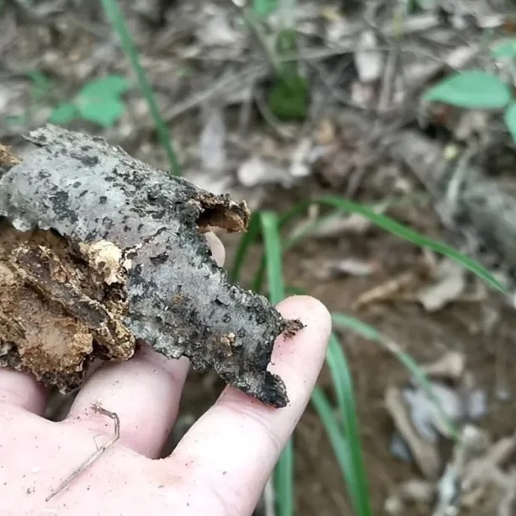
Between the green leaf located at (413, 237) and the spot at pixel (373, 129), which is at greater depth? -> I think the spot at pixel (373, 129).
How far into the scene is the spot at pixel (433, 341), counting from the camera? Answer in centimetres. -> Looks like 45.1 cm.
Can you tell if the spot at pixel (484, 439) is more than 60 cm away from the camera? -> No.
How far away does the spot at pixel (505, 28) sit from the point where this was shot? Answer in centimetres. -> That's 55.3 cm.
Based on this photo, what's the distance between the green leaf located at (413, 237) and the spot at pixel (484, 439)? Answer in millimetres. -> They're about 112 mm apart.
